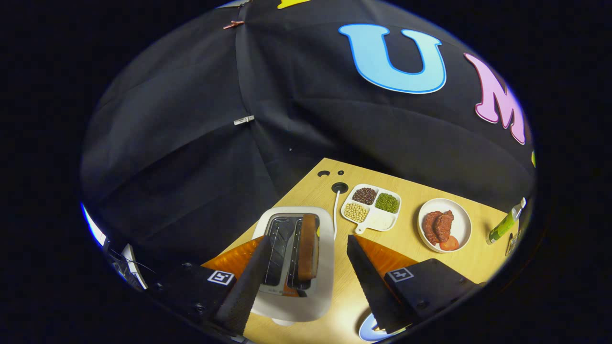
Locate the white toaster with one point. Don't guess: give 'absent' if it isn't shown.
<323, 267>

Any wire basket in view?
no

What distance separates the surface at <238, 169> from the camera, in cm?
approximately 73.1 cm

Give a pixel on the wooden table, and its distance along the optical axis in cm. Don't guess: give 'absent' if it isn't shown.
<411, 239>, 30.7 cm

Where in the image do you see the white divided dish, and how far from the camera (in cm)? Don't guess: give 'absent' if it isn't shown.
<380, 222>, 35.7 cm

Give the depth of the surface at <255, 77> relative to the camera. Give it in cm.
approximately 54.4 cm

